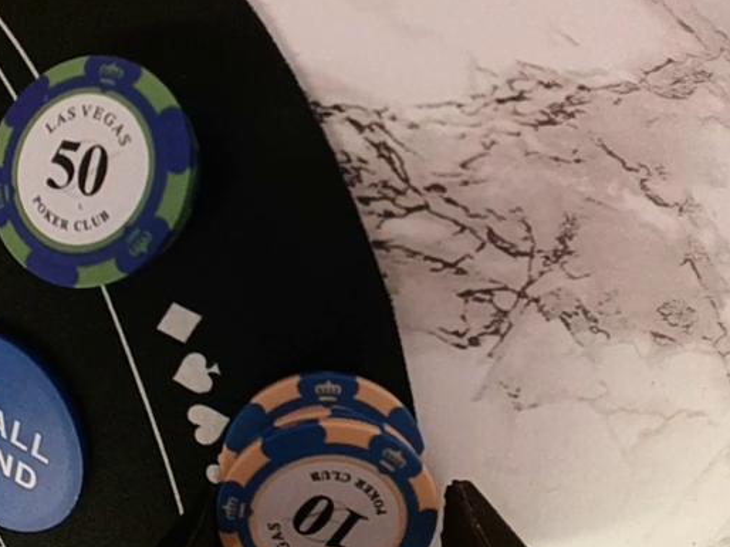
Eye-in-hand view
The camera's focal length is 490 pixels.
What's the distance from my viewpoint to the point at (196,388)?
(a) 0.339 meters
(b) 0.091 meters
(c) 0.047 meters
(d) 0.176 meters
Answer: (b)
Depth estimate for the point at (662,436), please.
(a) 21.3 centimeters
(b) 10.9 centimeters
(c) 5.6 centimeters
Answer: (b)
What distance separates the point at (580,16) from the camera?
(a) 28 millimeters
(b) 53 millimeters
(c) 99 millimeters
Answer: (c)
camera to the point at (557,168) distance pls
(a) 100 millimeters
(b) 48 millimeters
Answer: (a)
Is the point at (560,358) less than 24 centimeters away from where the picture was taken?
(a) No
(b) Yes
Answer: (b)
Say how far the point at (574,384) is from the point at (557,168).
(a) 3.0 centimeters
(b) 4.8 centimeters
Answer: (b)
